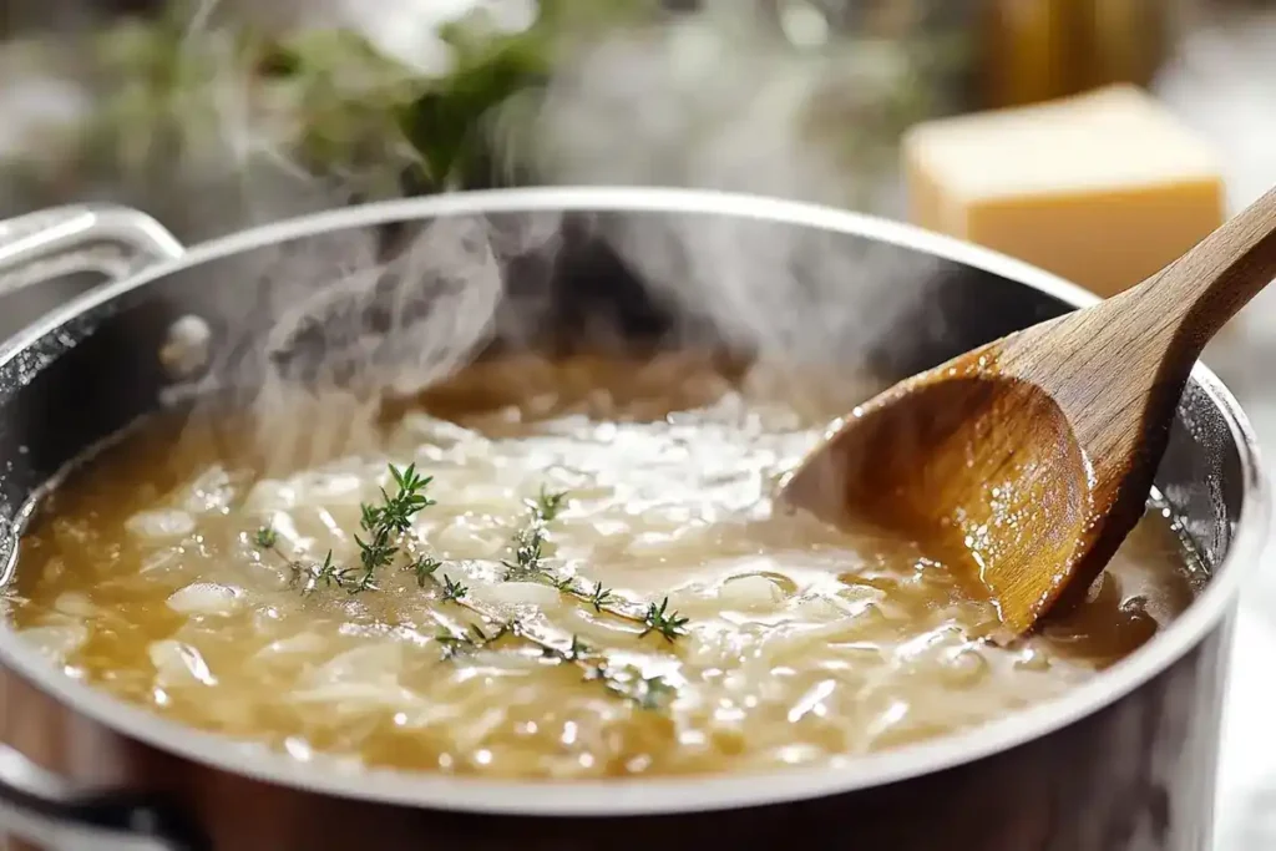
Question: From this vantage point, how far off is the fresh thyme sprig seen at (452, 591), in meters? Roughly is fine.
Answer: 0.43

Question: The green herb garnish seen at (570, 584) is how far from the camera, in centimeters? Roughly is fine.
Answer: 43

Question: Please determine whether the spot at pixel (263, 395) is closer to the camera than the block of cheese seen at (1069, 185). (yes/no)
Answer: yes

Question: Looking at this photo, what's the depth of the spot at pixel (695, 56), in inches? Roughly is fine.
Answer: 27

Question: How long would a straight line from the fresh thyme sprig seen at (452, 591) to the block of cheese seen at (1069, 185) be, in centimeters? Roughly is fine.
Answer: 27

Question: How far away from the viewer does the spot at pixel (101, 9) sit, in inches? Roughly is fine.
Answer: 31

